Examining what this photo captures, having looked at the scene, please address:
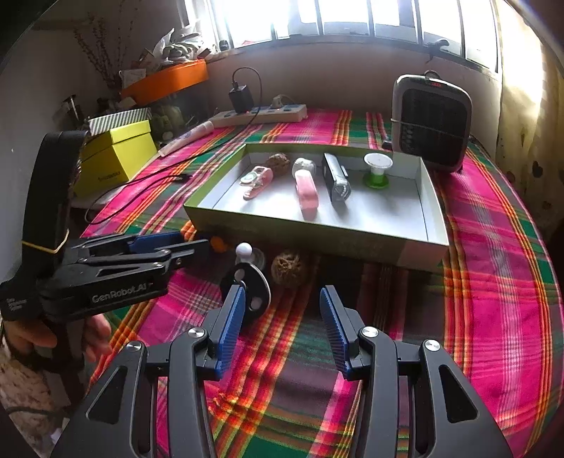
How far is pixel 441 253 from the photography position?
0.132m

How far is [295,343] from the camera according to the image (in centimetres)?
13.6

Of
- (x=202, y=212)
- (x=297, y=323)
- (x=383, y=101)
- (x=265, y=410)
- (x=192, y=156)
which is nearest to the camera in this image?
(x=265, y=410)

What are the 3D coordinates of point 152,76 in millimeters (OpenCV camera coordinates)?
(-345, -430, 386)

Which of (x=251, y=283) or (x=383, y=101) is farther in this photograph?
(x=383, y=101)

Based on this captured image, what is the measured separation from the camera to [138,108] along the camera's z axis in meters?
0.462

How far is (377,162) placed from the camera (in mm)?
215

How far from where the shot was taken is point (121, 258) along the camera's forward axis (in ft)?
0.354

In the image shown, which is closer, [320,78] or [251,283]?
[251,283]

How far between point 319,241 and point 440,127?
9.14 inches

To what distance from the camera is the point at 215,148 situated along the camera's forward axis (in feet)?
1.292

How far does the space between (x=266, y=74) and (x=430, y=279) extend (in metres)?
0.646

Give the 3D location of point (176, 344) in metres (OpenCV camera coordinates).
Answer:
(-0.039, 0.041, 0.068)

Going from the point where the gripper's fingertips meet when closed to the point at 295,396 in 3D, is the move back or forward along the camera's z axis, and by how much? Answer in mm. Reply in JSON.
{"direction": "back", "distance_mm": 19}

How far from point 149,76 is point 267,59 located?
339mm

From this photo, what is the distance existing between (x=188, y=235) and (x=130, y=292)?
0.137 meters

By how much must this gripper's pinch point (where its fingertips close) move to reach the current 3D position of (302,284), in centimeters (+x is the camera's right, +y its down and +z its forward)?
(1.6, 0.2, 3.8)

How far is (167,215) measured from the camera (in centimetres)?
26.3

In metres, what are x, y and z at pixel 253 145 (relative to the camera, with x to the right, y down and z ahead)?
(-0.038, -0.129, 0.289)

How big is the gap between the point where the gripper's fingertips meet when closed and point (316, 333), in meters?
0.040

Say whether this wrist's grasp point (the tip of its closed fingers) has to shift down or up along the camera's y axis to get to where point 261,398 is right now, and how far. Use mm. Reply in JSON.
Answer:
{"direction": "down", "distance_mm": 69}

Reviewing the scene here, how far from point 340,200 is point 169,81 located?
1.798 feet

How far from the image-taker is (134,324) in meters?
0.157

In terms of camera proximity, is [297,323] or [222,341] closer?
[222,341]

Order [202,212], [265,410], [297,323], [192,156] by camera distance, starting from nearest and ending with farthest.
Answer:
[265,410]
[297,323]
[202,212]
[192,156]

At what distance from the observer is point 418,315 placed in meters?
0.131

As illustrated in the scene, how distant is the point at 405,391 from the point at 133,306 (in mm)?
242
